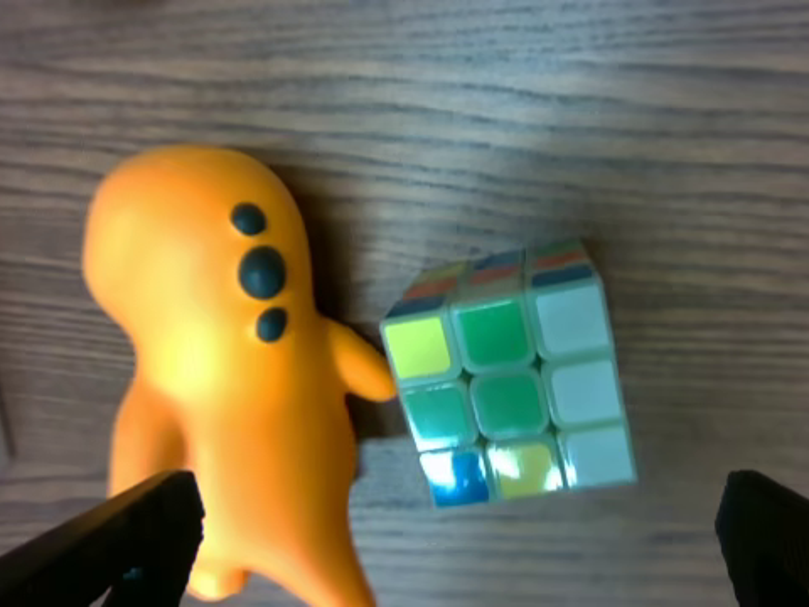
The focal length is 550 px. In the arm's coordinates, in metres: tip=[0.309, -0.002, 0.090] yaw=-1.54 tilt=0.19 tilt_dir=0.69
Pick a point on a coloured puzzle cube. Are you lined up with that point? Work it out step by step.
Coloured puzzle cube: at (496, 326)
Spot straight below the gripper: (473, 389)
Offset right in the image ≈ 0.005 m
Offset up in the image ≈ 0.017 m
Image right, in the arm's axes = (cos(yaw), sin(yaw)) = (cos(-1.54), sin(-1.54)) = (0.031, -1.000)
Image up, in the arm's axes = (-sin(yaw), cos(yaw)) = (1.000, 0.031)
Move = offset right × image right + offset up × image up = 0.005 × (0.031, -1.000) + 0.017 × (1.000, 0.031) = (0.017, -0.004) m
Goal = tip + move = (0.309, -0.002) + (0.017, -0.004) = (0.326, -0.006) m
Distance to move = √(0.017² + (-0.004)²) = 0.017 m
Lined up (within 0.02 m)? 0.017 < 0.02, so yes
